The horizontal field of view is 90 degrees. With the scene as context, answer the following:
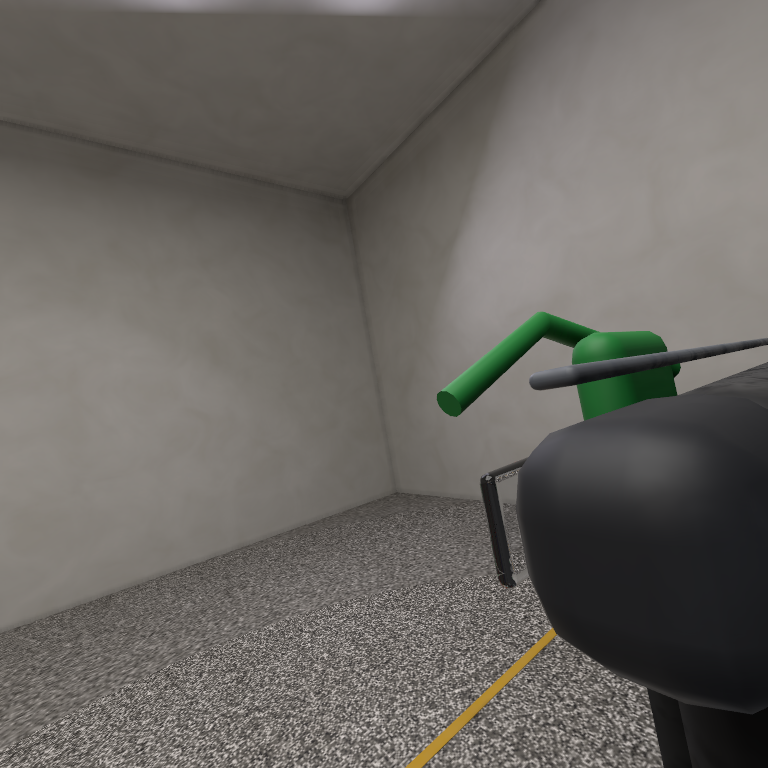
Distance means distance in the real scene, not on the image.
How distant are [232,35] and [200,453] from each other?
2.714 m

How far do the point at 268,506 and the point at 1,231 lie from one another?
2.581 meters

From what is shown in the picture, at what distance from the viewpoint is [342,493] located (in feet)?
11.843

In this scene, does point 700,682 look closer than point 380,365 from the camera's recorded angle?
Yes

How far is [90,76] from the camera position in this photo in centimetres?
235.5

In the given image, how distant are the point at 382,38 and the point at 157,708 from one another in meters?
3.567

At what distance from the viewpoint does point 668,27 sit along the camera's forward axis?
1.910 meters

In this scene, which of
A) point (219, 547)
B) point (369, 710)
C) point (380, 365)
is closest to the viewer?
point (369, 710)

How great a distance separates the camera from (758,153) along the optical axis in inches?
67.29

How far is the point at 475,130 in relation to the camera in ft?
9.295

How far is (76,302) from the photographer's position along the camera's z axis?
2.626 m

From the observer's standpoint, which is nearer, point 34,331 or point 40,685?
point 40,685

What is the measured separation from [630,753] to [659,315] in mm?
1918

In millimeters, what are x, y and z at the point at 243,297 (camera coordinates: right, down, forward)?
(-1217, -749, 3335)

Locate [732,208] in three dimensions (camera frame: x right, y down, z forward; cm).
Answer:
(162.3, -81.7, 179.3)

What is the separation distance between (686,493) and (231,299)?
3502 mm

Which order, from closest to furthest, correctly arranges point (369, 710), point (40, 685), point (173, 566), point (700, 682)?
point (700, 682) < point (369, 710) < point (40, 685) < point (173, 566)

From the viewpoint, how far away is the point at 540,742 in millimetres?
941

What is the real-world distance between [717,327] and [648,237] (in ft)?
1.904

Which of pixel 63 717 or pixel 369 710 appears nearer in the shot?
pixel 369 710

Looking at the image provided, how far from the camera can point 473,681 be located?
1.180m

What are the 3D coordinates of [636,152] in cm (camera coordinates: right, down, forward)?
(135.5, -124.2, 206.6)

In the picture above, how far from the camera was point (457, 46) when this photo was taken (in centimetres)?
259.0
